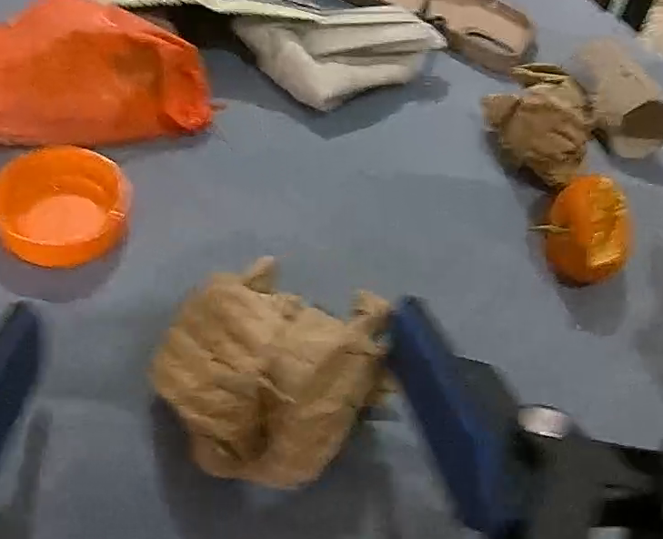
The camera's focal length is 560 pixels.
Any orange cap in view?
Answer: Yes
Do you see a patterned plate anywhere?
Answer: No
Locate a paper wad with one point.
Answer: (x=269, y=381)
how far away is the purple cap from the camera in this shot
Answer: Not in the image
